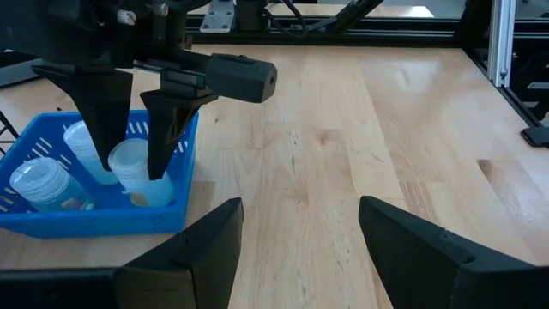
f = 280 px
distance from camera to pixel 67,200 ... 9 inches
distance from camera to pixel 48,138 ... 10 inches
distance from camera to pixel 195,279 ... 2 inches
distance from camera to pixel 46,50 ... 5 inches
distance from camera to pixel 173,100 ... 6 inches
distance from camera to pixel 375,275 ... 9 inches
